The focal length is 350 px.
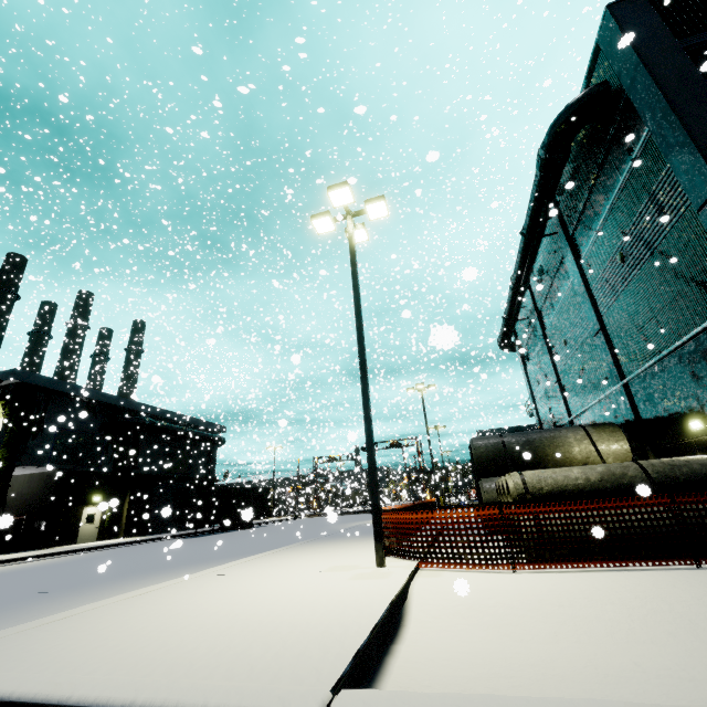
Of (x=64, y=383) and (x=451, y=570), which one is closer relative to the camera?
(x=451, y=570)

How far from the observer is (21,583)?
436 inches

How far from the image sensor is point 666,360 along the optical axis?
37.9 feet

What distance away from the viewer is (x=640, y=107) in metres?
10.3

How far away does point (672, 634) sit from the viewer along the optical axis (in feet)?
13.8

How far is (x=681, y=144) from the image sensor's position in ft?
29.7

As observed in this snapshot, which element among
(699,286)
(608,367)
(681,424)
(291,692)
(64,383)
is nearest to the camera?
(291,692)

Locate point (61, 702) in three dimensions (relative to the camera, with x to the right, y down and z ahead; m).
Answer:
(-2.38, 2.83, 2.88)

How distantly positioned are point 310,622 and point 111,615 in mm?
3410

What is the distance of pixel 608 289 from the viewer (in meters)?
14.5

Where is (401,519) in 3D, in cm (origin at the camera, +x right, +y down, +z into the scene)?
(115, 399, 848)

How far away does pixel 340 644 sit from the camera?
11.6ft

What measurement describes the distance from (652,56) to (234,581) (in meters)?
17.0

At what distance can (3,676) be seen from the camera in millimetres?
3363

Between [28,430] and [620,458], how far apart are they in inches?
1291

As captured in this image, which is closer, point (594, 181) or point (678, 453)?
point (678, 453)

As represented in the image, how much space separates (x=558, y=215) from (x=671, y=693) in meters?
19.1

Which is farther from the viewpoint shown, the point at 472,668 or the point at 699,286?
the point at 699,286

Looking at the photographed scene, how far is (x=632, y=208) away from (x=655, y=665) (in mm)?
13156

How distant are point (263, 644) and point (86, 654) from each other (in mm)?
1980

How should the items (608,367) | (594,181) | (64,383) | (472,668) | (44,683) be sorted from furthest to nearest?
(64,383)
(608,367)
(594,181)
(472,668)
(44,683)

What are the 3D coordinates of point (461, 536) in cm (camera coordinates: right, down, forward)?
(226, 384, 742)

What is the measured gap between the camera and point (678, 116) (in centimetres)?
901
